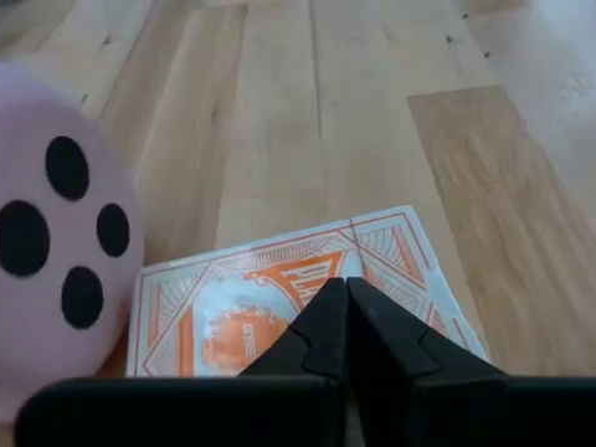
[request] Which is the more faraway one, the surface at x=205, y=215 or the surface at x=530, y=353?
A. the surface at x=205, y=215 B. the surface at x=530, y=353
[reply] A
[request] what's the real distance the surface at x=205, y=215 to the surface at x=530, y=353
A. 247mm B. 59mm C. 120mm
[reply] C
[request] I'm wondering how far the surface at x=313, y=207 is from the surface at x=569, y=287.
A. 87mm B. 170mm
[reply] A
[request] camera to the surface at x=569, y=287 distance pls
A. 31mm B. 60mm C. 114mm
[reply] C
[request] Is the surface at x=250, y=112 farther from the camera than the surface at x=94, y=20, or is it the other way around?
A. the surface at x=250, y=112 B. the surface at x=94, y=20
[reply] B
